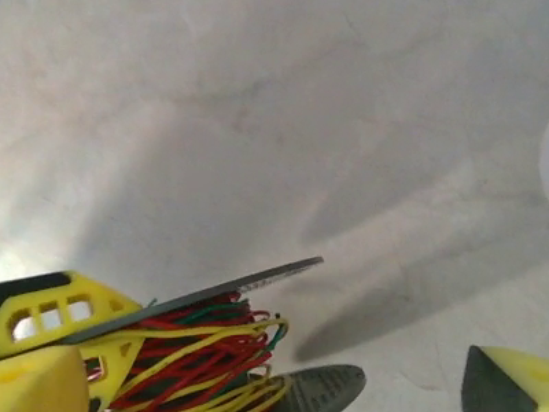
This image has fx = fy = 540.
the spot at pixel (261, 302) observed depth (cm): 41
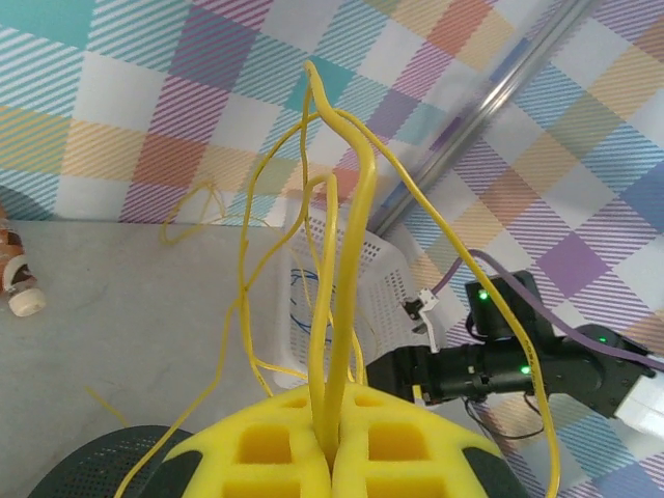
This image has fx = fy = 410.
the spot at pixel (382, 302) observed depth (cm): 79
